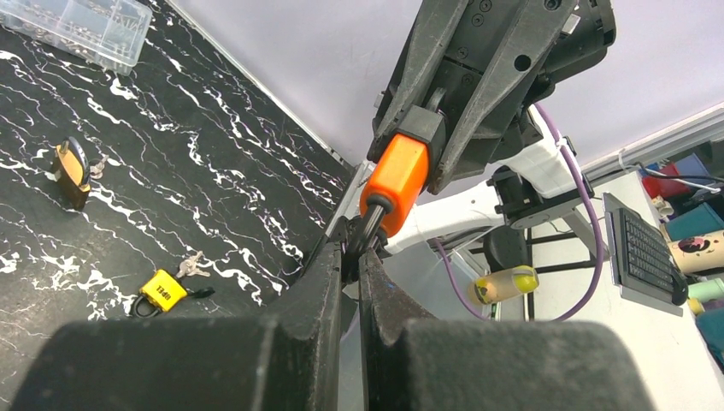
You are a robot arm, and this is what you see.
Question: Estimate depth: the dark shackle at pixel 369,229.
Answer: 0.136m from the camera.

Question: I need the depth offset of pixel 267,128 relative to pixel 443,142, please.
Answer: Roughly 0.599m farther from the camera.

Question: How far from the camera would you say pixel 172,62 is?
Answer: Its depth is about 0.668m.

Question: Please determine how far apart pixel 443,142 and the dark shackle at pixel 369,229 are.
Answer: Looks like 0.053m.

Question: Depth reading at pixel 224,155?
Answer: 0.660m.

